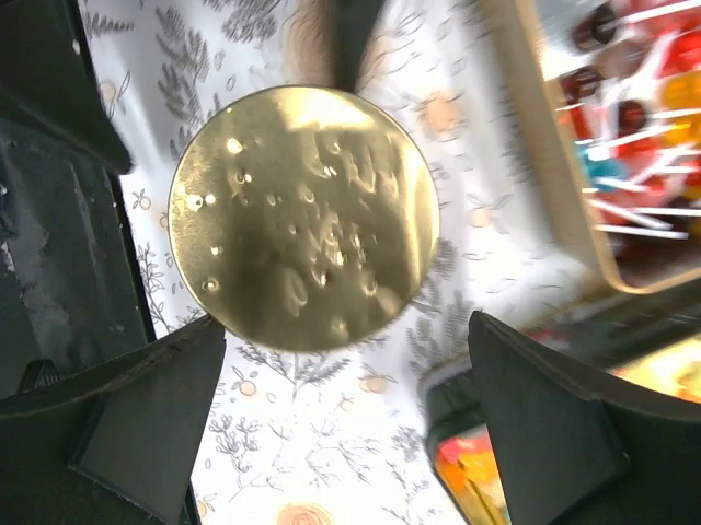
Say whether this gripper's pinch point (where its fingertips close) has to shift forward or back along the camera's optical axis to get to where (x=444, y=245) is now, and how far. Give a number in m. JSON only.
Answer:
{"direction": "forward", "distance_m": 0.052}

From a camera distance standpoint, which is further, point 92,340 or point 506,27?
point 92,340

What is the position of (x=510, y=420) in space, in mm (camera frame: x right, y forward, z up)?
(41, 109, -39)

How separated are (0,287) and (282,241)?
192mm

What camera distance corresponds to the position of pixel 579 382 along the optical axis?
8.6cm

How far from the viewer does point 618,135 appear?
17.3 centimetres

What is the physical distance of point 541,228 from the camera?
19.5 centimetres

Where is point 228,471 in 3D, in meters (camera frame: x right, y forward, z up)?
(-0.071, 0.249, -0.120)

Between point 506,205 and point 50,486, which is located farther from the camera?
point 506,205

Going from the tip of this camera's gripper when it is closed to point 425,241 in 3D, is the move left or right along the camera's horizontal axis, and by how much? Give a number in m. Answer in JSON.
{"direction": "right", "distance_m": 0.024}

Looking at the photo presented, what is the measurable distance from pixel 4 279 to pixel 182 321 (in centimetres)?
9.8

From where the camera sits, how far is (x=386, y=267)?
0.13m

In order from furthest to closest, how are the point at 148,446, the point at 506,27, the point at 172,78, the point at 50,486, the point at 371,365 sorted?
1. the point at 371,365
2. the point at 172,78
3. the point at 506,27
4. the point at 148,446
5. the point at 50,486

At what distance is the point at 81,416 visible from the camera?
0.228 feet

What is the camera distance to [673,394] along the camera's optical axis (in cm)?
20.6

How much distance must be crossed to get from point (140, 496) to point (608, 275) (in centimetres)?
16.4

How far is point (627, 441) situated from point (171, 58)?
0.21 meters

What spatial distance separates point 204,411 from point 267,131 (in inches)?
3.33

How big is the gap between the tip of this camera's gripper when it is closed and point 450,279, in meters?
0.08

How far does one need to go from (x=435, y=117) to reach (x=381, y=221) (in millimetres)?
80

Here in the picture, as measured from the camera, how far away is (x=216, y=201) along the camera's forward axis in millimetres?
127

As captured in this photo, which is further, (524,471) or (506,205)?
(506,205)

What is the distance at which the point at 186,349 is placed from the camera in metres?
0.11

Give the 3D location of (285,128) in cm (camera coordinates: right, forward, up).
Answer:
(-1.9, 12.6, 4.1)

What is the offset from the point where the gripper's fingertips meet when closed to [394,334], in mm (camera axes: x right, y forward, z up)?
(23, 67, -14)

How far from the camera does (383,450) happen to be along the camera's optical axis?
0.774ft

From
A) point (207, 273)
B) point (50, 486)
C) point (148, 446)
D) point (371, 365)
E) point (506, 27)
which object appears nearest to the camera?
point (50, 486)
